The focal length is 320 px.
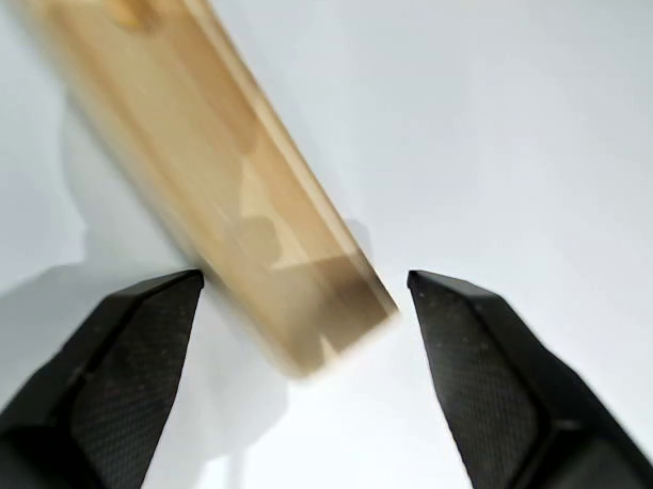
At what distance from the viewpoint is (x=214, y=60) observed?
0.300ft

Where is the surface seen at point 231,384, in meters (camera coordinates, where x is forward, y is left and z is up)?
(0.102, 0.031, -0.045)

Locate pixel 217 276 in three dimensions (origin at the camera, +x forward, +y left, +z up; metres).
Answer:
(0.106, 0.036, -0.011)

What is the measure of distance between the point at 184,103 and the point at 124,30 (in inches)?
0.84

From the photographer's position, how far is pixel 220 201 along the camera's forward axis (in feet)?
0.297

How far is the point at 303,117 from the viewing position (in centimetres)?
11.9

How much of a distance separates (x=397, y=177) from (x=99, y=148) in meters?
0.102

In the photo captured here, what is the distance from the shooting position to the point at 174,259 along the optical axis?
0.102 metres

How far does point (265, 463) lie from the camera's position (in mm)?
103

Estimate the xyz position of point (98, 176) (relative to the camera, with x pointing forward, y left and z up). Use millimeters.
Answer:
(94, 66, 20)

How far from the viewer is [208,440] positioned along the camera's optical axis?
9.7cm

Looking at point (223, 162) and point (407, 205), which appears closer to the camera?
point (223, 162)

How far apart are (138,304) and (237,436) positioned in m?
0.060

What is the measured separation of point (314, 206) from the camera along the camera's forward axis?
102 mm

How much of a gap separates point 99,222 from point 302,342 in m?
0.069

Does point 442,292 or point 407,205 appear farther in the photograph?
point 407,205

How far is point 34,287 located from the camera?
8.5 cm

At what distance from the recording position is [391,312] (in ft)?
0.357

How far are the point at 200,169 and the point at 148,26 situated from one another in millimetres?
38

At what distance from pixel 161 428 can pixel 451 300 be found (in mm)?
74

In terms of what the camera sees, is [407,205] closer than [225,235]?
No
